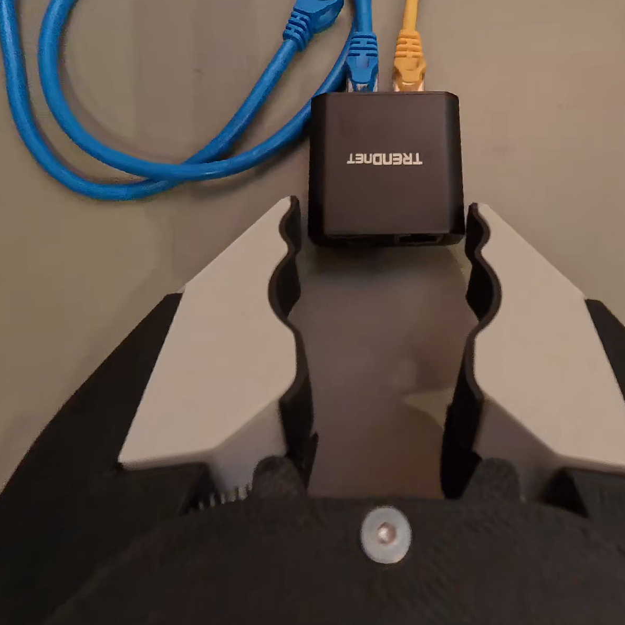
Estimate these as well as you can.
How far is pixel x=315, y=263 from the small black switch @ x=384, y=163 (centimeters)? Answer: roughly 4.5 cm
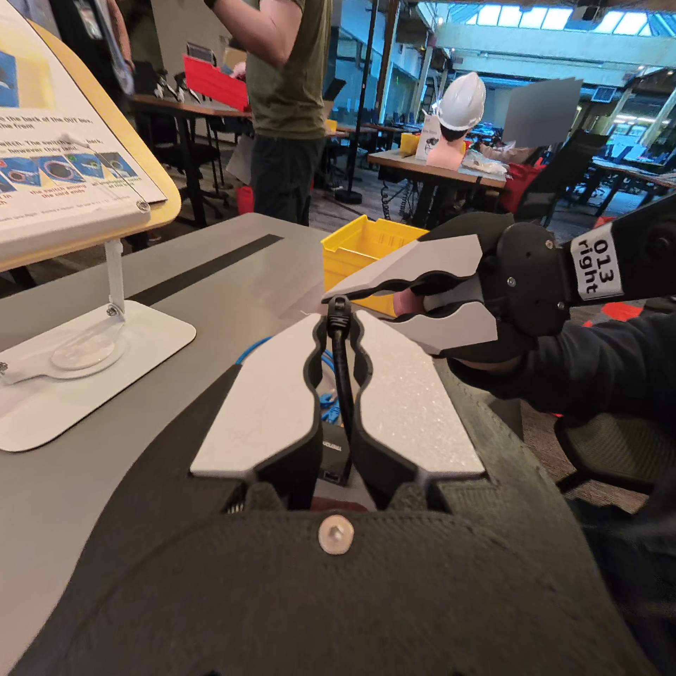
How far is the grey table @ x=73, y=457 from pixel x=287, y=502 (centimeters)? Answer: roughly 20.9 cm
